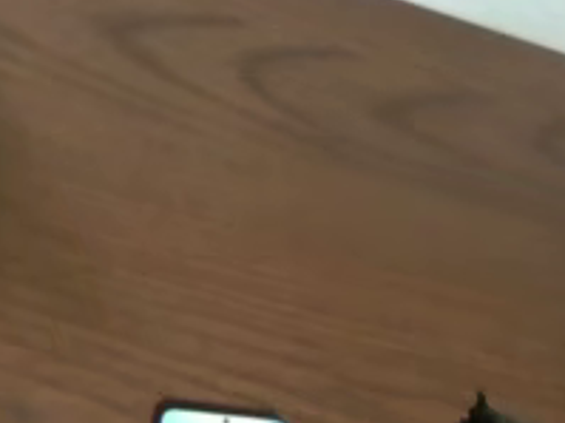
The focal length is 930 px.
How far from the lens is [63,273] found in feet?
1.56

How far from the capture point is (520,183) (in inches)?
27.30

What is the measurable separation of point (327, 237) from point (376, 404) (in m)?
0.10

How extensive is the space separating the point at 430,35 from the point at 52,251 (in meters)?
0.36

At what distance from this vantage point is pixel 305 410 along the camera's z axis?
20.56 inches

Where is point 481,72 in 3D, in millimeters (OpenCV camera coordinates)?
(141, -104, 725)

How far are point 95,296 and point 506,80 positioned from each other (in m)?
0.39

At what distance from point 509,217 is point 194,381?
0.28 metres

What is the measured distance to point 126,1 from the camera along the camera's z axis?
57.4 cm

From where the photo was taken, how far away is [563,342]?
0.65 metres

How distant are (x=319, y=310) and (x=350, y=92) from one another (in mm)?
166

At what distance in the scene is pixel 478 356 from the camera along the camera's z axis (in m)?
0.60

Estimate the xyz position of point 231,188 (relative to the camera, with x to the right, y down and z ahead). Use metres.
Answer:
(-0.032, -0.014, 0.557)

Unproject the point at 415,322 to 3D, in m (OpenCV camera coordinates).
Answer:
(0.074, 0.065, 0.590)

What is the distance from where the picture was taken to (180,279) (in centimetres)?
51.3

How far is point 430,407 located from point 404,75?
23.5 cm

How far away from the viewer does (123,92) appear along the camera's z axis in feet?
1.79

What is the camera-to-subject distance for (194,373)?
1.622ft
